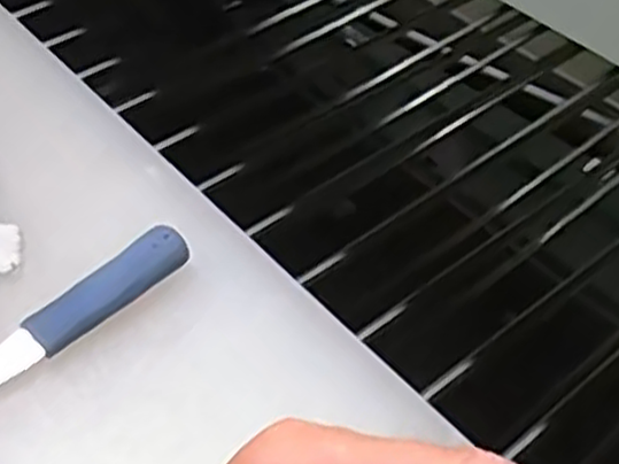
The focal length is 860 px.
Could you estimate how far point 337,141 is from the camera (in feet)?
2.46

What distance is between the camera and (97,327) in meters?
0.53

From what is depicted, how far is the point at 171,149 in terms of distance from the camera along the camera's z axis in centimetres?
74.1

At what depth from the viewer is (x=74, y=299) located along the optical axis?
0.53 metres

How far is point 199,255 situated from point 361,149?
0.753 feet

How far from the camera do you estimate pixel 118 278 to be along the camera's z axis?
0.54 meters

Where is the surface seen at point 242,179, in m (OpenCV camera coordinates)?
(-0.056, -0.044, 0.721)

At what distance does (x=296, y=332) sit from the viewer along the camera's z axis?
551 millimetres

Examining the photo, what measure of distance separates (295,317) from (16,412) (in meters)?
0.18

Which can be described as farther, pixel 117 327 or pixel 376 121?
pixel 376 121

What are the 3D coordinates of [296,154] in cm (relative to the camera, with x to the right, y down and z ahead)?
(-1.1, -6.7, 74.0)

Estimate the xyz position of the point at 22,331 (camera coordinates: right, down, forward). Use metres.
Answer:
(-0.176, 0.061, 0.520)

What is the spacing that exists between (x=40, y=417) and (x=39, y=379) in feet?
0.07

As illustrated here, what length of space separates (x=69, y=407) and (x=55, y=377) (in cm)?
2.0

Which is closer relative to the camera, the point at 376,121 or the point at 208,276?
the point at 208,276

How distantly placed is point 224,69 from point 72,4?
205mm

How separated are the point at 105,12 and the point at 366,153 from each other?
12.42 inches

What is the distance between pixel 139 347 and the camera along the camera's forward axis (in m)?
0.53

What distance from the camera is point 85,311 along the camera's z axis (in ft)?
1.74

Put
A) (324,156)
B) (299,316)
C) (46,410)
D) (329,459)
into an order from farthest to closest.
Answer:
(324,156)
(299,316)
(46,410)
(329,459)

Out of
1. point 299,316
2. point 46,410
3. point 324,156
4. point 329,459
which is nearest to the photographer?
point 329,459

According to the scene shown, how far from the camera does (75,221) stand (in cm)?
57.7

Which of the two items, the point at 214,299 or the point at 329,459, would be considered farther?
the point at 214,299
